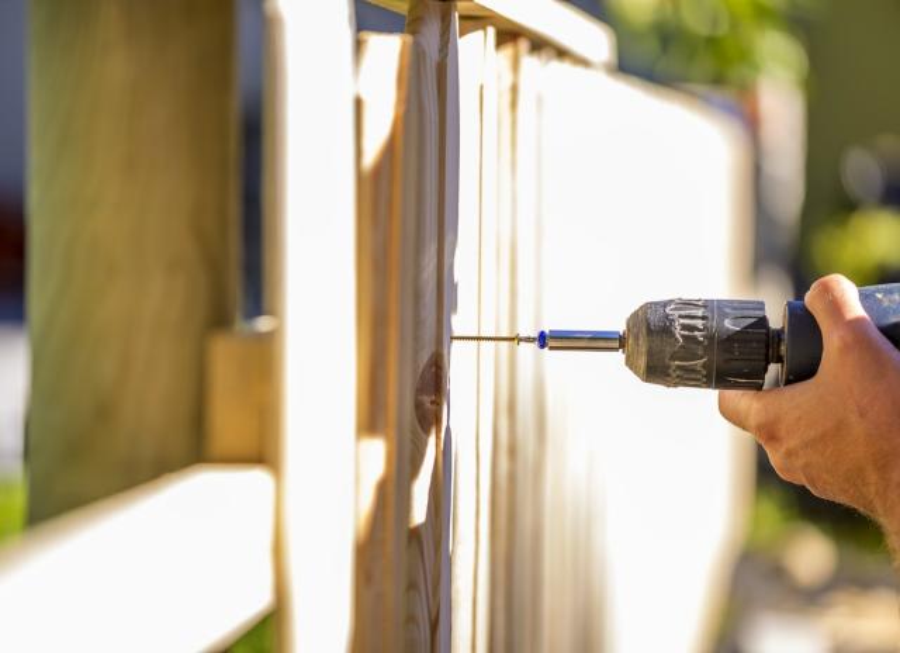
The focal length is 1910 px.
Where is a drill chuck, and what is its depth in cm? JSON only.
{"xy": [699, 344], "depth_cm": 91.8}
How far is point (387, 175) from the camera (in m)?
0.888
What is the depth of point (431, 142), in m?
0.904
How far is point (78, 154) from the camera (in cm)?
97.2
